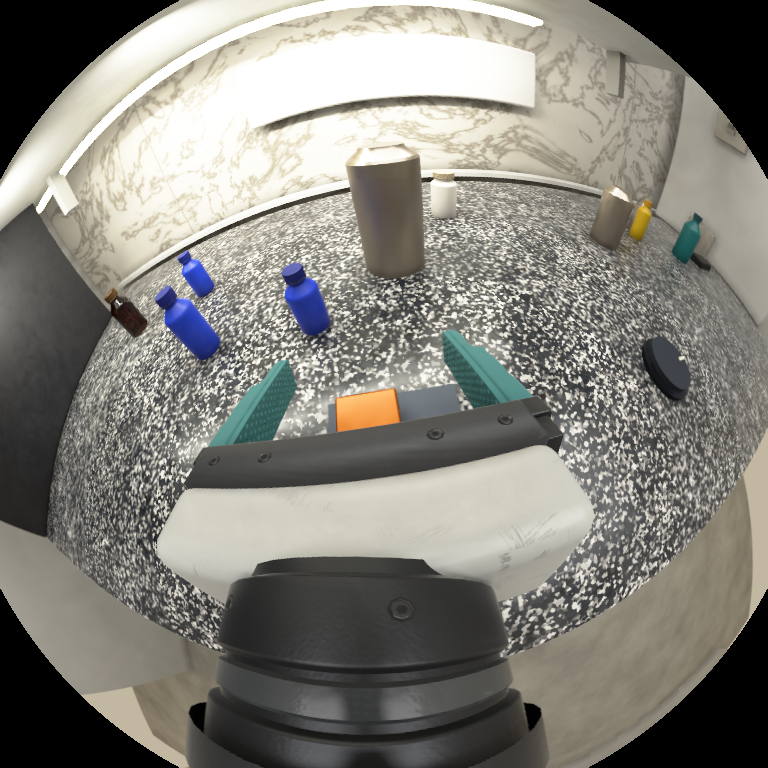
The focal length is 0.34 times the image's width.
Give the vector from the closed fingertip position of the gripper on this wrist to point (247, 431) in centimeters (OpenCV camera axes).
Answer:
(-5.2, 4.0, -7.2)

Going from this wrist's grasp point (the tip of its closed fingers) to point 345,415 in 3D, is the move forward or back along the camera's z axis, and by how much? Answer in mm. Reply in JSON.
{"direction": "forward", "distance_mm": 20}

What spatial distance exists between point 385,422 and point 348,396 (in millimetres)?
39

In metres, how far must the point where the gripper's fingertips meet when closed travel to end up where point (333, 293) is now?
0.21

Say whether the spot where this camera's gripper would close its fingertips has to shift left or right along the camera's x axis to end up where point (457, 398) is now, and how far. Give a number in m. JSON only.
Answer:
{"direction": "right", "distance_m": 0.079}

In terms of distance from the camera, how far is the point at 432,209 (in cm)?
44.4

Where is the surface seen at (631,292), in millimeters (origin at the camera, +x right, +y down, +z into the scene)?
(447, -165, 302)

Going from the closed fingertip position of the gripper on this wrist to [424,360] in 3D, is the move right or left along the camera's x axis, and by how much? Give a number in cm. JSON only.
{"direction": "right", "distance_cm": 5.5}

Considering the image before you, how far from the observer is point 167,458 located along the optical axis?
0.809 ft

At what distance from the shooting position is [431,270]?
35.5 centimetres

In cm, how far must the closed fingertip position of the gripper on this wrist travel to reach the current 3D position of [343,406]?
4.8

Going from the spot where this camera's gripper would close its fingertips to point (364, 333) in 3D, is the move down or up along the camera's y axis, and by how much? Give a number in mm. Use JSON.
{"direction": "up", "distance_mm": 42}

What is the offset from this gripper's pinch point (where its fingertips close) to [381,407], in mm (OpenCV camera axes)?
(11, 36, 20)

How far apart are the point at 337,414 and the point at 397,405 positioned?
4.8cm

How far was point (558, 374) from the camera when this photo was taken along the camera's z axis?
24.4cm

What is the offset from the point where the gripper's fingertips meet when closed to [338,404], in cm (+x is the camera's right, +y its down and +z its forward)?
(-2.4, 3.4, 2.6)

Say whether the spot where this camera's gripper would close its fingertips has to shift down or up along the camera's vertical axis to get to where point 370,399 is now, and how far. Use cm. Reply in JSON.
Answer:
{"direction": "down", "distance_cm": 3.0}

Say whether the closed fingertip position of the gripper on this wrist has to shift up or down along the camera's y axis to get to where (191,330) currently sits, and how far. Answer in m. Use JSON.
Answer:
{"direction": "up", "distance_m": 0.053}

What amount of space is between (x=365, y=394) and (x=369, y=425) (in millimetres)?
28

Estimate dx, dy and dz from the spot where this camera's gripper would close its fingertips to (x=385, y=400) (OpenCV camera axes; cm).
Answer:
(1.4, 3.0, 2.3)
